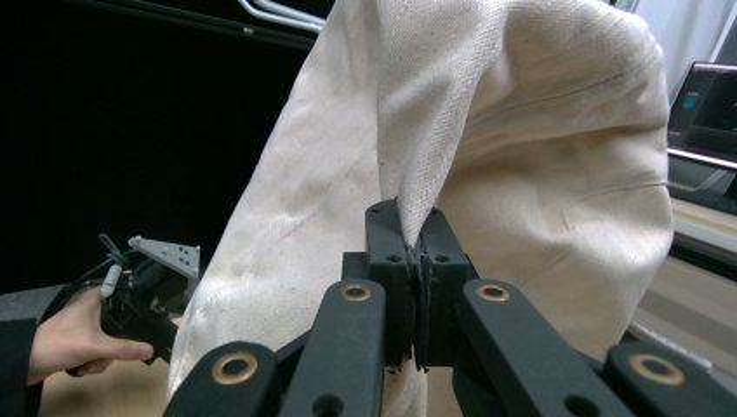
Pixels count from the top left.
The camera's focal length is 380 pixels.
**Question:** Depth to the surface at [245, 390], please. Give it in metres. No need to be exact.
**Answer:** 0.05 metres

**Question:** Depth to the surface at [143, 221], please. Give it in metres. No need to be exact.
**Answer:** 1.19 metres

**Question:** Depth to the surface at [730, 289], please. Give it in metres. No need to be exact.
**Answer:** 1.09 metres

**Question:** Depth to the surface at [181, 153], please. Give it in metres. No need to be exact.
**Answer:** 1.17 metres

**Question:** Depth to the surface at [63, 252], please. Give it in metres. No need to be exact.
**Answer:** 1.11 metres

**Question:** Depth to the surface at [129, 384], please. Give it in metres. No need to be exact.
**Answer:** 0.43 metres

